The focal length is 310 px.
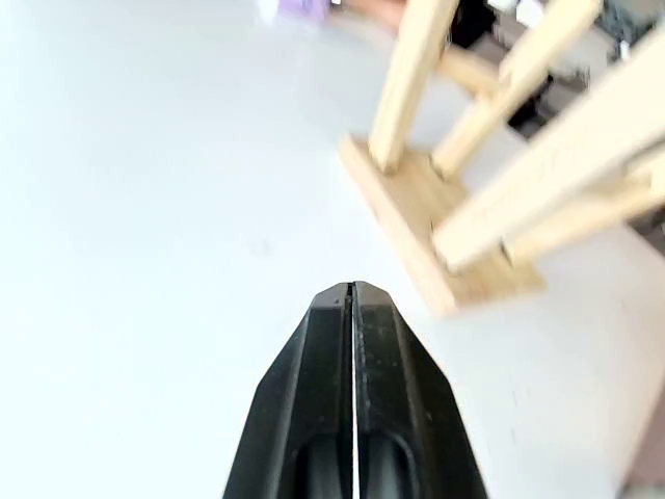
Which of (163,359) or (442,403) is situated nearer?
(442,403)

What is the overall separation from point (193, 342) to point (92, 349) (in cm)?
4.4

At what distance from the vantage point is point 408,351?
6.5 cm

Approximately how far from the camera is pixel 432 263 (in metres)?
0.271

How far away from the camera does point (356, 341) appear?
0.224 feet

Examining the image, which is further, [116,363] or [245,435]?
[116,363]

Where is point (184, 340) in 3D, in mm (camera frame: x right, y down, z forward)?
(-88, 39, 175)

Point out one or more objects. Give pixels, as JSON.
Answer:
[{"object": "stool", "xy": [446, 199]}]

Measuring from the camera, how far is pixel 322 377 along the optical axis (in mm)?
61

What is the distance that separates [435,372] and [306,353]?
0.026 meters

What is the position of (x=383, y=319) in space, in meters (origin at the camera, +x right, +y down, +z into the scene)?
(0.009, 0.011, 0.072)

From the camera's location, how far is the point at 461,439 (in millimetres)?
56

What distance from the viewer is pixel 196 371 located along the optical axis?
168 mm

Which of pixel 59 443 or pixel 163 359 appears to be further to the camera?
pixel 163 359

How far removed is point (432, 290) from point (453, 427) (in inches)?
8.58

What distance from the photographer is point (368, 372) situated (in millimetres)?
60

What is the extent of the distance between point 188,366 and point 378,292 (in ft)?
0.433

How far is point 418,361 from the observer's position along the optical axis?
6.4cm
